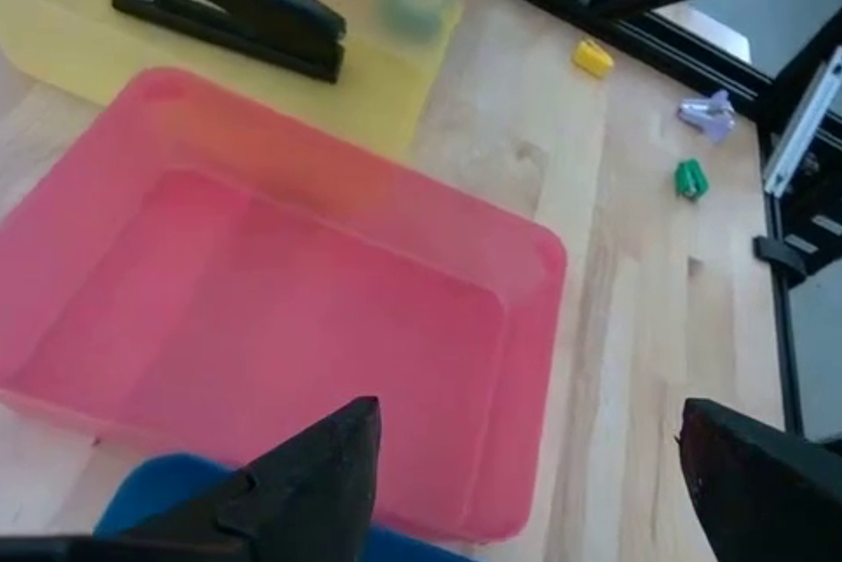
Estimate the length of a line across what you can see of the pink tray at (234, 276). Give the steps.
Physical size ≈ 25.5 cm
Edge pixels: (13, 213), (546, 383)
Size in the image = √((546 − 13)² + (383 − 213)²) = 559 px
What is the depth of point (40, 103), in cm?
33.6
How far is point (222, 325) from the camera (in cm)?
31.3
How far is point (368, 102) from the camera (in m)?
0.434
